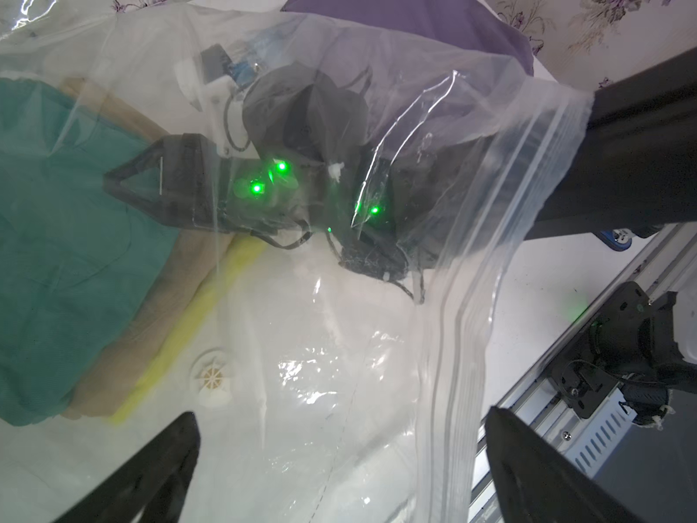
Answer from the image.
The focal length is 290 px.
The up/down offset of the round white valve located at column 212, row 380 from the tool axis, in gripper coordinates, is 6.8 inches down.
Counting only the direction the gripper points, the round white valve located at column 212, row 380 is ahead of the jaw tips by 6.7 inches.
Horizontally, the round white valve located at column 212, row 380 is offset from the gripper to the left.
